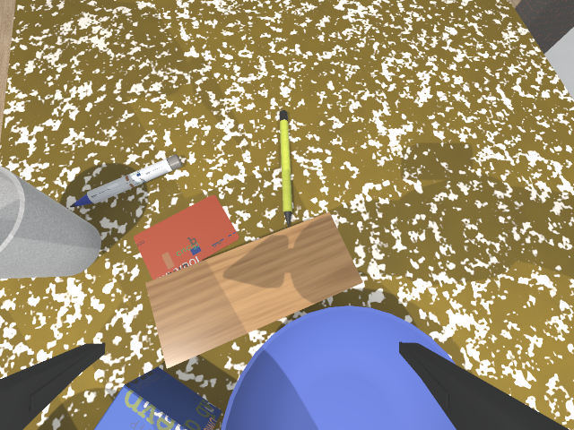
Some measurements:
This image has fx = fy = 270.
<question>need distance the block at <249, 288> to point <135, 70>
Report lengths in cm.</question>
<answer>Approx. 29.8 centimeters</answer>
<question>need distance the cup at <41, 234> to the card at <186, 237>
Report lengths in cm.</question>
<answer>Approx. 10.4 centimeters</answer>
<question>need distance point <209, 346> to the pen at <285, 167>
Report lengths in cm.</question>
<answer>Approx. 17.5 centimeters</answer>
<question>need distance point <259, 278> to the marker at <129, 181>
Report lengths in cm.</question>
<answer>Approx. 17.0 centimeters</answer>
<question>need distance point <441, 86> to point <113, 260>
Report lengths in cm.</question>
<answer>Approx. 40.6 centimeters</answer>
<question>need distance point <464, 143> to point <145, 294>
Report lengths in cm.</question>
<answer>Approx. 36.3 centimeters</answer>
